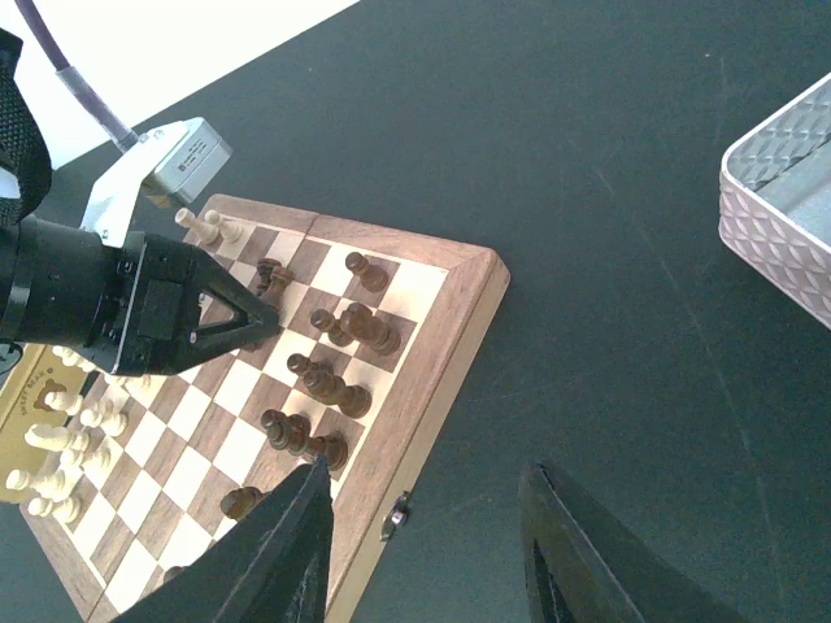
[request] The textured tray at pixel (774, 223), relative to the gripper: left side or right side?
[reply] I'm going with right.
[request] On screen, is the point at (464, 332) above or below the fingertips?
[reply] In the picture, the point at (464, 332) is above the fingertips.
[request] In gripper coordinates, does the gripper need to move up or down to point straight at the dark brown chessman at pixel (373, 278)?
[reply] It's down.
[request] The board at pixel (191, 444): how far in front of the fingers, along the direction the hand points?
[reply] Still 17.4 cm.
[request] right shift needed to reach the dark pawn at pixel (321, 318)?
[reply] No.
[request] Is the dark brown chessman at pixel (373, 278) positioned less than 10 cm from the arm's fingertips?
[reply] No.
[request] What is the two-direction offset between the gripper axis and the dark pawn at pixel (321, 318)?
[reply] Shift 5.3 cm to the left and 5.0 cm down.
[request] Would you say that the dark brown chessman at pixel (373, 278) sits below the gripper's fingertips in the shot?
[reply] No.
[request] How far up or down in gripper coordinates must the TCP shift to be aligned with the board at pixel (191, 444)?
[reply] The TCP, moving up or down in the gripper's frame to center on the board at pixel (191, 444), needs to go 14.0 cm down.
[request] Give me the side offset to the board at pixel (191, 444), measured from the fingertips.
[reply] About 14.3 cm to the left, I think.
